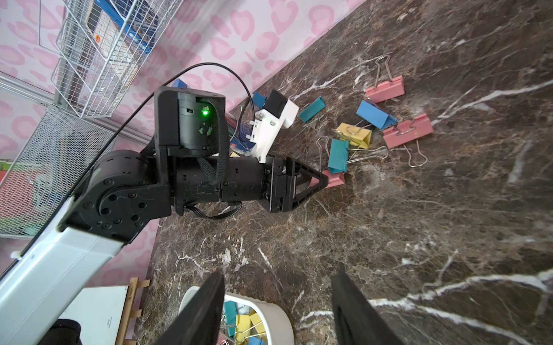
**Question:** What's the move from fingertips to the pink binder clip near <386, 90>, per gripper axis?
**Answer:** Right by 16.1 centimetres, then up by 6.3 centimetres, then forward by 24.1 centimetres.

